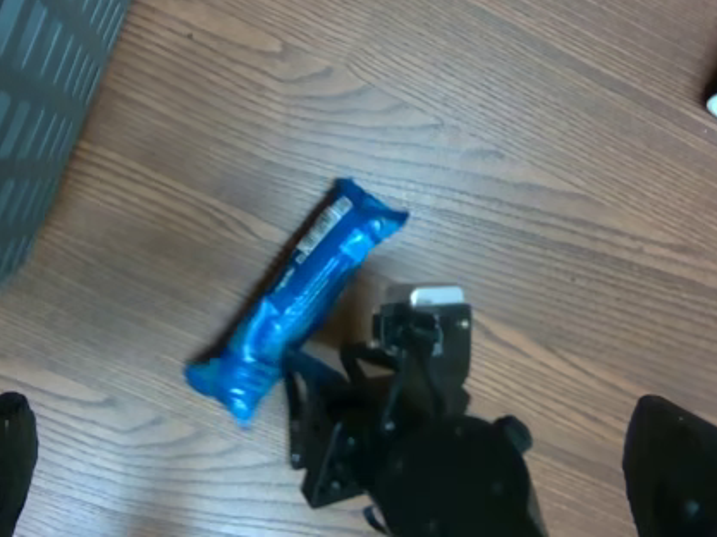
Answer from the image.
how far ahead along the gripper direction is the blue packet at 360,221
0.268 m
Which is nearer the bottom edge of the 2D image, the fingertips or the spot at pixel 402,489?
the spot at pixel 402,489
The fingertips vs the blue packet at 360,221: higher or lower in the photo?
lower
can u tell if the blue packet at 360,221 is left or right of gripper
right
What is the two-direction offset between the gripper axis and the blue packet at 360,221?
right by 0.026 m and down by 0.089 m
